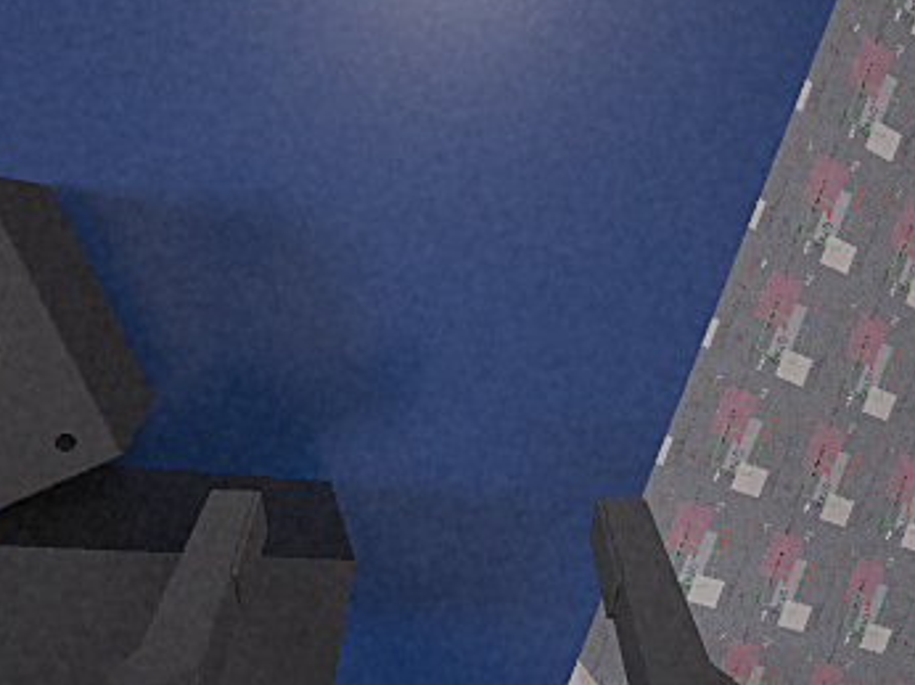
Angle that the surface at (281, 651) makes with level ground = 0°
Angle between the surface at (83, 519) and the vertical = 0°
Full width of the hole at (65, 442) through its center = 4 millimetres
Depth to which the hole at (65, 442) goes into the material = 5 millimetres
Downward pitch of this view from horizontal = 70°
